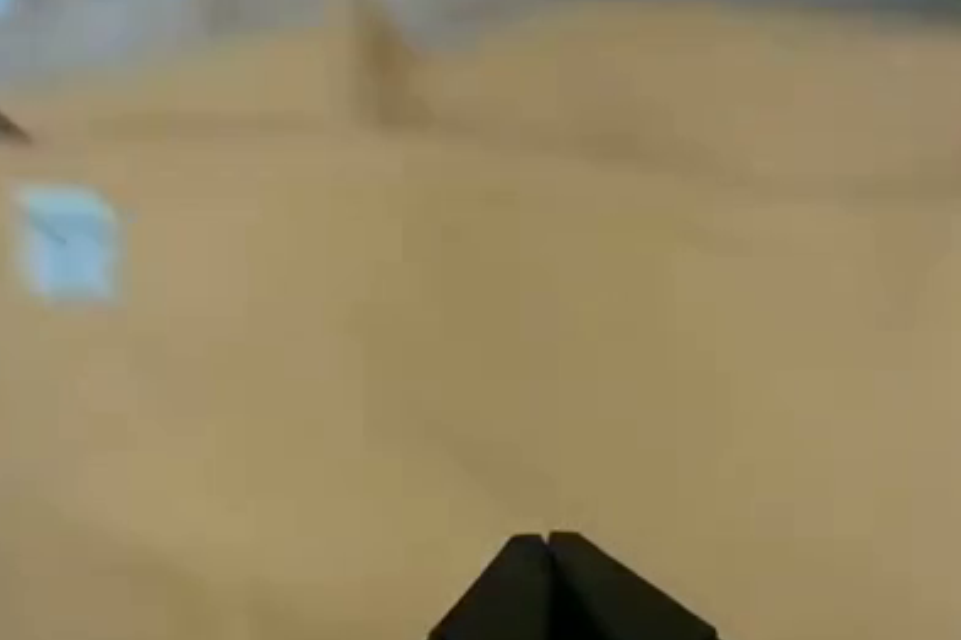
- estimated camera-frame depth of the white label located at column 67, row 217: 10.1 in
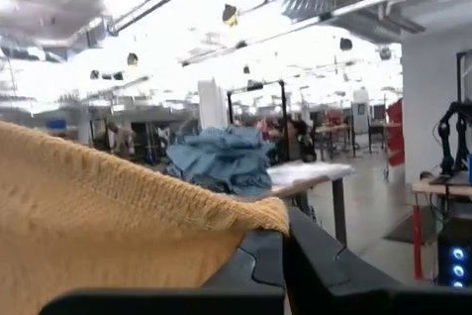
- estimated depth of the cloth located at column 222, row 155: 67.1 in
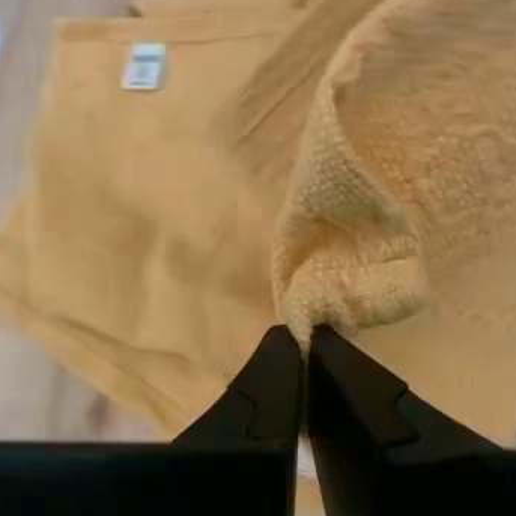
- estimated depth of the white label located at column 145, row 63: 12.3 in
